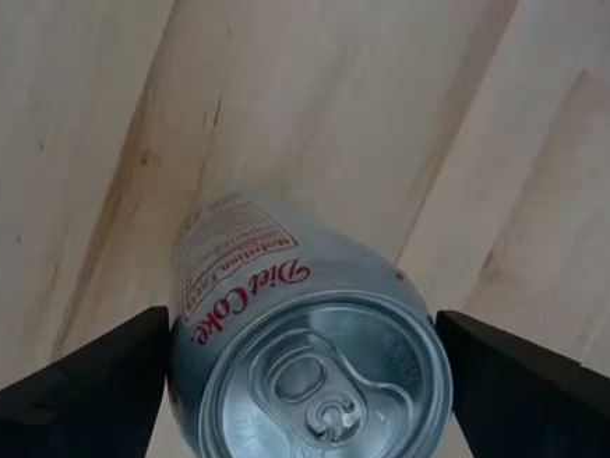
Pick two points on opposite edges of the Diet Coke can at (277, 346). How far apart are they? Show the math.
Actual span ≈ 5.6 cm
Opposite edges: (174, 345), (443, 350)
Span in the image = √((443 - 174)² + (350 - 345)²) = 269 px
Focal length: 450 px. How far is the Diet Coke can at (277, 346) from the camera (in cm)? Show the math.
Distance from the camera = focal length × actual span / span in the image = 450 × 5.6 / 269 = 9.4 cm
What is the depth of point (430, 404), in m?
0.093
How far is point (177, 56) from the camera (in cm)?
17.0
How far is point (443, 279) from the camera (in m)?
0.218
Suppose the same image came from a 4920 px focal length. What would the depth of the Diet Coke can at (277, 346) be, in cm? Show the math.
Distance from the camera = focal length × actual span / span in the image = 4920 × 5.6 / 269 = 102.4 cm
